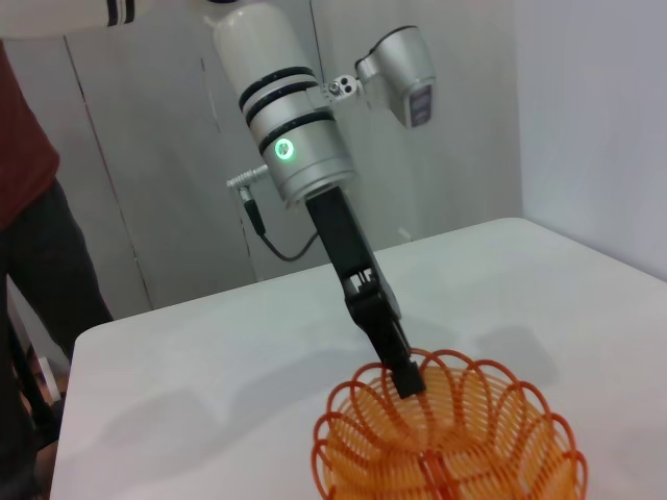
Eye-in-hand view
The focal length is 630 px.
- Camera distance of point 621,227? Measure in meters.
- 0.707 meters
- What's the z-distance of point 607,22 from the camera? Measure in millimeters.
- 642 millimeters
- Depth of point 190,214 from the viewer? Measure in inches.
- 75.2 inches
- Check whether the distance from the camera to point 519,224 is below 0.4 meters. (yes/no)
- no
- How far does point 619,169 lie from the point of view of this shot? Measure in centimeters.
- 68.5 centimeters
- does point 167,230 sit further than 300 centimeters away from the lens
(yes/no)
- no
